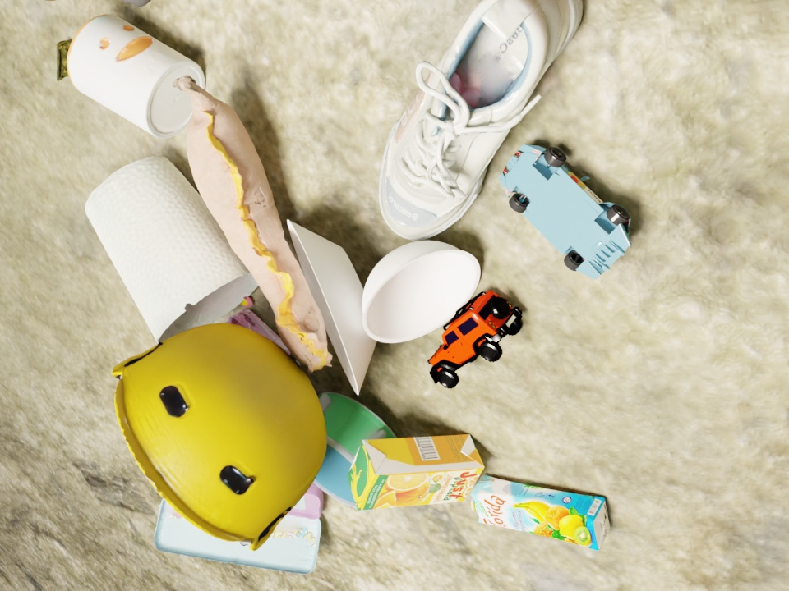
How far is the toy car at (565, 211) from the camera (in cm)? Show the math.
Opposite edges: (513, 155), (618, 259)
Physical size ≈ 10.9 cm
Size in the image = sqrt((618 - 513)^2 + (259 - 155)^2) = 148 px
Focal length ≈ 750 px
Distance = focal length * physical size / size in the image = 750 * 10.9 / 148 = 55.2 cm
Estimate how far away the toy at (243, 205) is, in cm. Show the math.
Opposite edges: (189, 78), (305, 365)
Physical size ≈ 28.3 cm
Size in the image = sqrt((305 - 189)^2 + (365 - 78)^2) = 310 px
Distance = focal length * physical size / size in the image = 750 * 28.3 / 310 = 68.5 cm
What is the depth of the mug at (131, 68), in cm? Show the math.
Opposite edges: (59, 47), (187, 123)
Physical size ≈ 14.4 cm
Size in the image = sqrt((187 - 59)^2 + (123 - 47)^2) = 149 px
Distance = focal length * physical size / size in the image = 750 * 14.4 / 149 = 72.5 cm
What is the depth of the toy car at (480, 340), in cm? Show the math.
Opposite edges: (501, 295), (437, 383)
Physical size ≈ 9.4 cm
Size in the image = sqrt((501 - 437)^2 + (383 - 295)^2) = 109 px
Distance = focal length * physical size / size in the image = 750 * 9.4 / 109 = 64.7 cm
